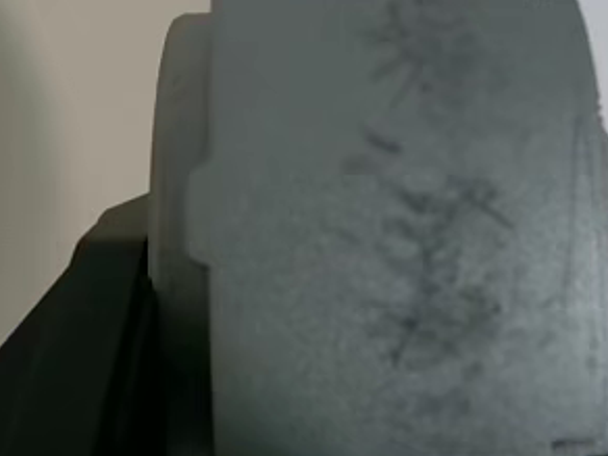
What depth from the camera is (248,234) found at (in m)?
0.061

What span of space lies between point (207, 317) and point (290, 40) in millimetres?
24

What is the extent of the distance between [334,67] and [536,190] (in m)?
0.018

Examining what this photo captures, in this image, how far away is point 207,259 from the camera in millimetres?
61

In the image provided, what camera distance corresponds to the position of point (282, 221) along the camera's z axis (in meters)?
0.061

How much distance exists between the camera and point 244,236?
0.061 metres

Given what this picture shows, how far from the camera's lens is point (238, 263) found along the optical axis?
6.1cm

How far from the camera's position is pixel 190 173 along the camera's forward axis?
0.063 metres

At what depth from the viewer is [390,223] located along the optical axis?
61mm

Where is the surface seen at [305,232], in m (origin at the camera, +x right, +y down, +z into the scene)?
(0.000, 0.000, 0.061)

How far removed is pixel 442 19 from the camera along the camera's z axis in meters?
0.066

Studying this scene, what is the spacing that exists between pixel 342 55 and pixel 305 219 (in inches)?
0.54

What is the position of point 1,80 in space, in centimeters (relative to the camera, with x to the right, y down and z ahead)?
(-6.8, -3.3, 17.9)

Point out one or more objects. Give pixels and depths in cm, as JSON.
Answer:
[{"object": "lid", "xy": [394, 248], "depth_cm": 6.1}]
